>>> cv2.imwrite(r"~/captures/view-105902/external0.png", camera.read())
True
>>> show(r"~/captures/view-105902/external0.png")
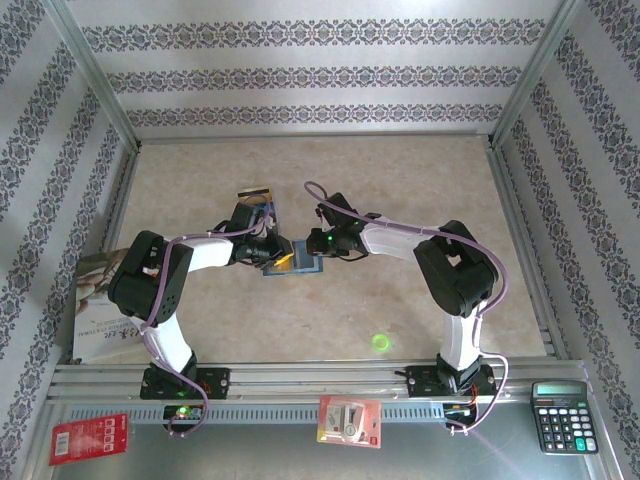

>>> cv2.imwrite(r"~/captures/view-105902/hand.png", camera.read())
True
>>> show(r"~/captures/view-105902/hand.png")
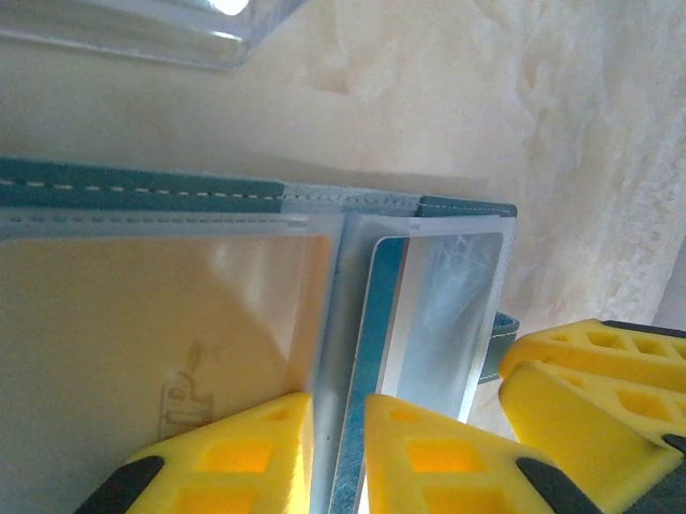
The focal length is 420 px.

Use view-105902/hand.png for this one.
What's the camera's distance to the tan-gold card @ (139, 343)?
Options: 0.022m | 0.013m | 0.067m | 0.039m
0.067m
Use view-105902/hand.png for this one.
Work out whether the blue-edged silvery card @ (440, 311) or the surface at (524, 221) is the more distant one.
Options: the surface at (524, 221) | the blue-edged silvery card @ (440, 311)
the surface at (524, 221)
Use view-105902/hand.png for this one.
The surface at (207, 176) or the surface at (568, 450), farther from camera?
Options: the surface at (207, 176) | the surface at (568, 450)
the surface at (568, 450)
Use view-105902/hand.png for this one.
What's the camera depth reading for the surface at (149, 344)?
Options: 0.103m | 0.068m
0.068m
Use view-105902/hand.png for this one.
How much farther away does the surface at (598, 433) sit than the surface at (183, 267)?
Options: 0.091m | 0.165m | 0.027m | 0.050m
0.027m
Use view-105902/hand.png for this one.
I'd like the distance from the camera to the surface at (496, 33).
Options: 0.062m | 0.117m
0.117m
